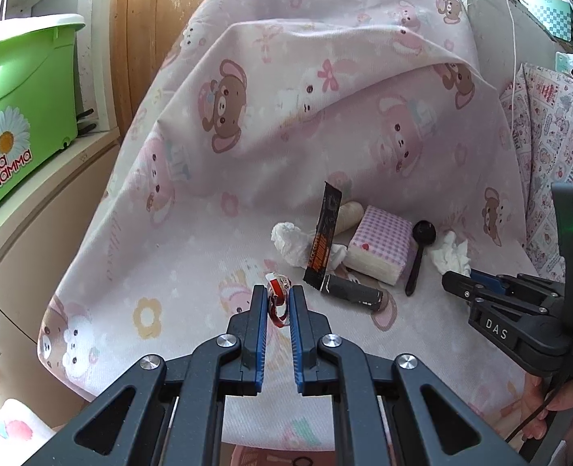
Relative to the camera, the pink bear-print cloth at (x=269, y=128) sits at a depth of 8.8 in.
The range from the camera to the cream spool at (x=348, y=217) is 9.3 in.
The distance of the pink bear-print cloth at (x=269, y=128) from the cream spool at (x=348, y=217) is about 4.5 in.
The surface at (x=408, y=275) appears at a camera distance of 8.4 in.
The surface at (x=286, y=57) lies at roughly 7.4 in from the camera.
From where the picture was taken, the surface at (x=136, y=209) is about 7.1 in away.
